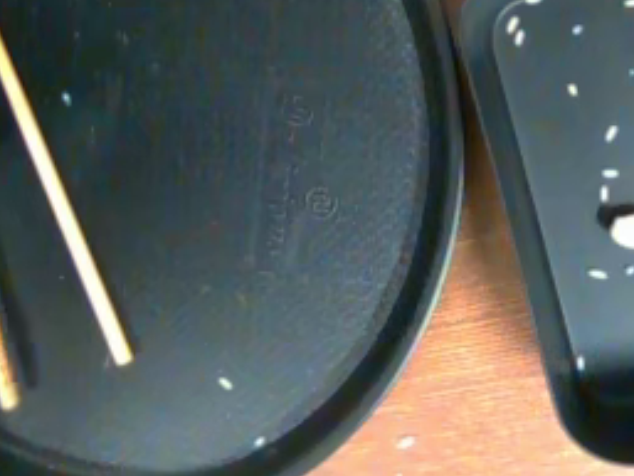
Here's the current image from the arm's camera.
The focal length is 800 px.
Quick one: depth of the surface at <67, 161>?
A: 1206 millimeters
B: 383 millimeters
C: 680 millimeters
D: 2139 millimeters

B

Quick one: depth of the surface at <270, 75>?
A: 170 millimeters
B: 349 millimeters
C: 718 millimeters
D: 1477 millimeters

B

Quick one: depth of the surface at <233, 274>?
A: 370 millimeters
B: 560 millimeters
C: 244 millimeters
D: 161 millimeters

A

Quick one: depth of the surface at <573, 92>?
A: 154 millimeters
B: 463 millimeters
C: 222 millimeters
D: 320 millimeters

D

